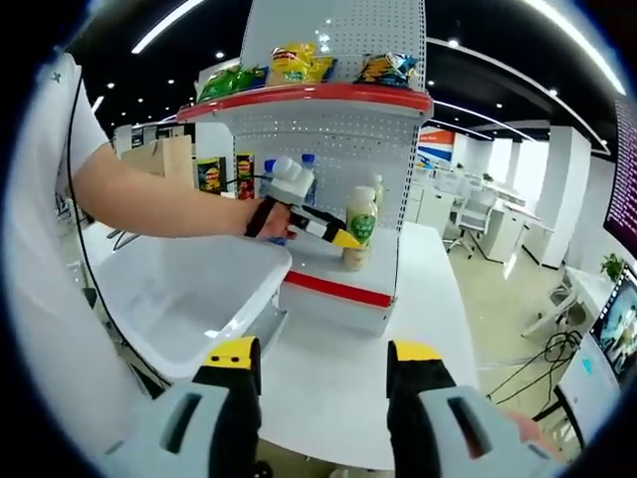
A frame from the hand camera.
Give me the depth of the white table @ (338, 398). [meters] Around 0.327 m.
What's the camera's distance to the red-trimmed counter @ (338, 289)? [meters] Around 0.409 m.
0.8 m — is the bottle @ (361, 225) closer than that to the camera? Yes.
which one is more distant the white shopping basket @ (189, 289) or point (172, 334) The white shopping basket @ (189, 289).
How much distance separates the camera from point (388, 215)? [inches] Around 27.1 in.
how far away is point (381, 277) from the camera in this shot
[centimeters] Around 43.8 cm.
